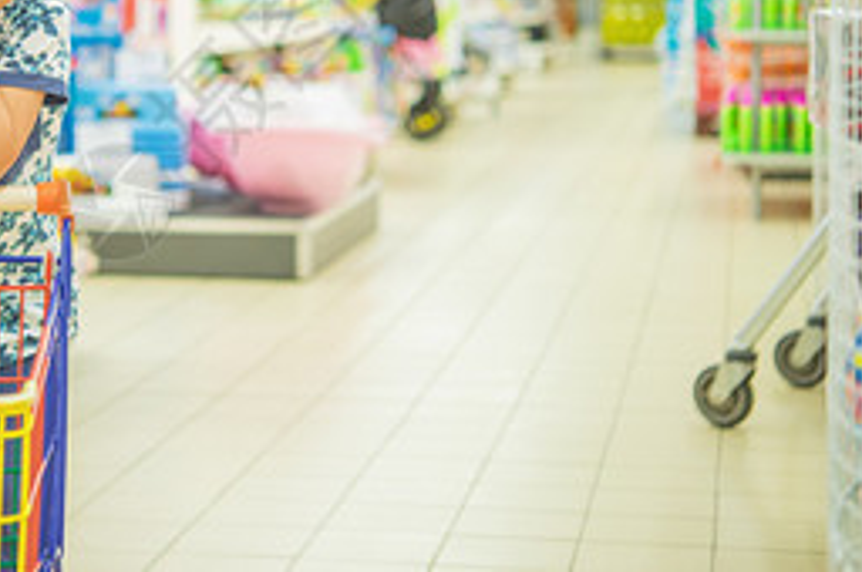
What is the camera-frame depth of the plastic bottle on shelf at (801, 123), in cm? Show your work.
Edges: (799, 92), (801, 154)
Actual span across the line of sight ≈ 25.9 cm
Apparent span = sqrt((801 - 799)^2 + (154 - 92)^2) = 62 px
Focal length ≈ 2030 px
Depth = focal length * actual span / apparent span = 2030 * 25.9 / 62 = 848.0 cm
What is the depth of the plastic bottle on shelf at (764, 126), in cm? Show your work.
Edges: (765, 91), (765, 154)
Actual span across the line of sight ≈ 26.4 cm
Apparent span = 154 - 91 = 63 px
Depth = focal length * actual span / apparent span = 2030 * 26.4 / 63 = 850.7 cm
